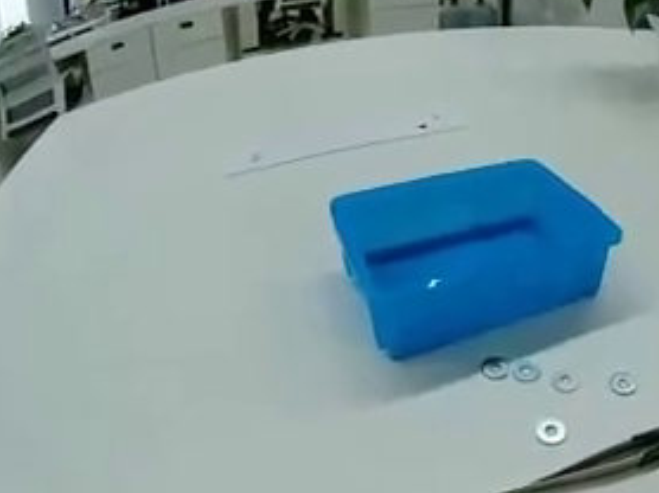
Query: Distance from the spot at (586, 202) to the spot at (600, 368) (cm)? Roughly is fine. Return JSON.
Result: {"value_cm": 12}
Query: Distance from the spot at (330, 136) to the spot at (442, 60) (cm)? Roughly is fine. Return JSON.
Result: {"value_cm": 35}
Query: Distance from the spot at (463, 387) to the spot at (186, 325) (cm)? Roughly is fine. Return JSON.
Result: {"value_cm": 21}
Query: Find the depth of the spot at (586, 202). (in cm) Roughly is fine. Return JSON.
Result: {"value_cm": 31}
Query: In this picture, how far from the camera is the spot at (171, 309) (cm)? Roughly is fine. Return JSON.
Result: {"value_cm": 38}
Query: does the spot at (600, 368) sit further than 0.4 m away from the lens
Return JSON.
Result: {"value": false}
